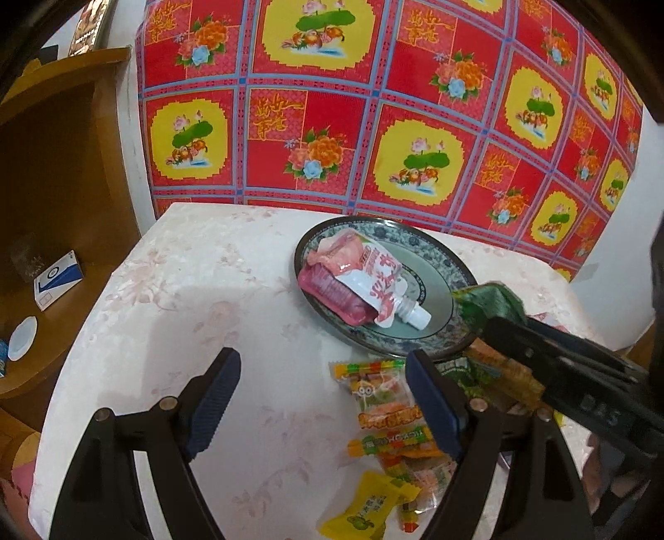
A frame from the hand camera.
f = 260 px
How far is the spot at (172, 269) located from the spot at (203, 310)? Measure in cm. Round it.
6 centimetres

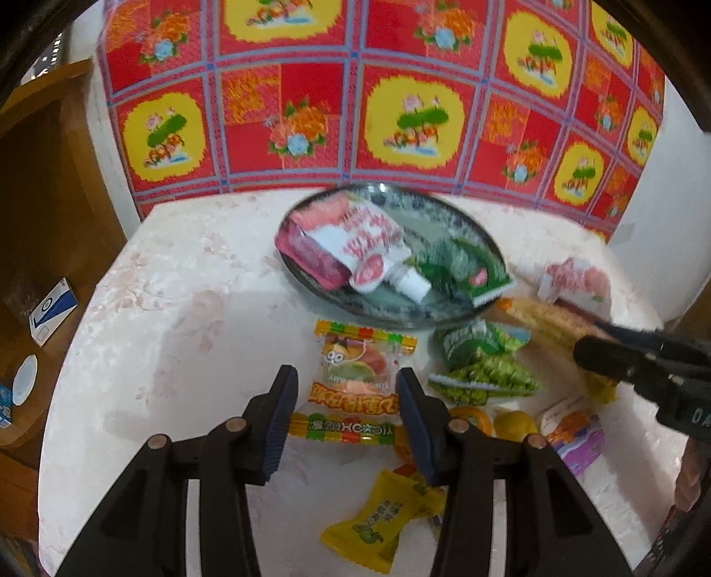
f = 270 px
How far is the spot at (463, 413) located from the spot at (499, 104)? Measure in cm. Round it.
33 centimetres

